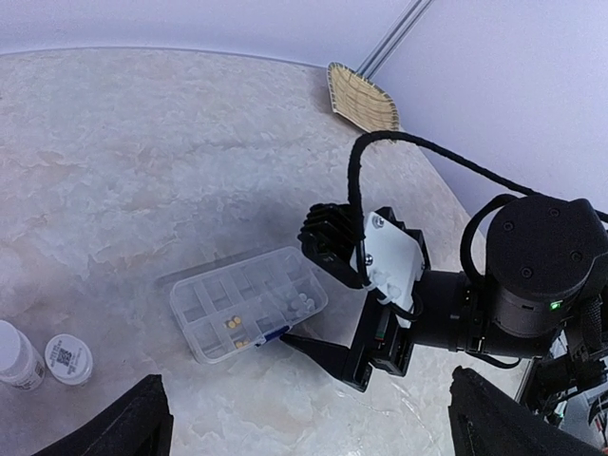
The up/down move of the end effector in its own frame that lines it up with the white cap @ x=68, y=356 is 1.5 inches down.
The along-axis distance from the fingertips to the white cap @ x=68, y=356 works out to 1.4 inches.
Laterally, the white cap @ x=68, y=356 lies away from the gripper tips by 5.1 inches left.
